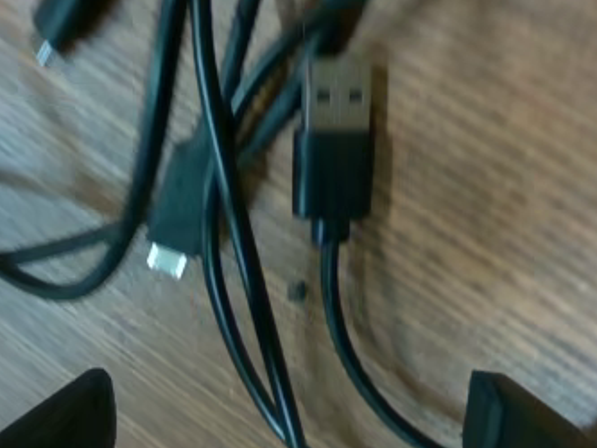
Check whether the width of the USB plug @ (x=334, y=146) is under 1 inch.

yep

